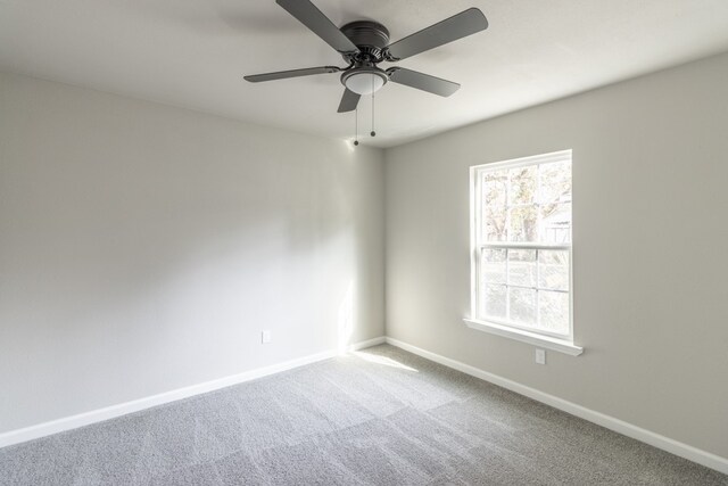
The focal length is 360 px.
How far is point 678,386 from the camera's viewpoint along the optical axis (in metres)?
2.28

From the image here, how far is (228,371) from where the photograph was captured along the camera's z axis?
3326 millimetres

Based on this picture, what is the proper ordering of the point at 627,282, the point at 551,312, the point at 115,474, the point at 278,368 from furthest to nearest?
the point at 278,368, the point at 551,312, the point at 627,282, the point at 115,474

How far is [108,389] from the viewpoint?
8.98 ft

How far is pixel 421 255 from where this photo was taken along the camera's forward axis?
4035 mm

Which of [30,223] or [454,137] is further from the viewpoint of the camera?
[454,137]

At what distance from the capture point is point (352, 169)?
4.22 m

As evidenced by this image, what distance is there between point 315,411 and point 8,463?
192 cm

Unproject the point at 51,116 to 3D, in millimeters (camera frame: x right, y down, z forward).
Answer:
(-2223, -899, 2539)

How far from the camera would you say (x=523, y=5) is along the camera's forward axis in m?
1.68

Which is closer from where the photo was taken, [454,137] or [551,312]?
[551,312]

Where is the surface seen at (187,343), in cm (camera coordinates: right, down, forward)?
(-154, 87, 310)

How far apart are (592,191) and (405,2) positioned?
1950 mm

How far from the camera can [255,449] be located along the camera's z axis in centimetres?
235

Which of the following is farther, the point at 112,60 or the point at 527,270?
the point at 527,270

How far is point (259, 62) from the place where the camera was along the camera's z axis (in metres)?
2.23

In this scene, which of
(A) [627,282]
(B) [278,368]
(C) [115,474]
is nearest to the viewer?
(C) [115,474]

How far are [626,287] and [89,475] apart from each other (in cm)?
365

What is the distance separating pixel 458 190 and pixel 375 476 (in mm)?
2595

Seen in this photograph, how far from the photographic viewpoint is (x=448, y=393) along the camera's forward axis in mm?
3121

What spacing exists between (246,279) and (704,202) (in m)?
3.48

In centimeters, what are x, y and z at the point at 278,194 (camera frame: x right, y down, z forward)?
(-87, -50, 362)

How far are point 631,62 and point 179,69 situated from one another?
9.48ft
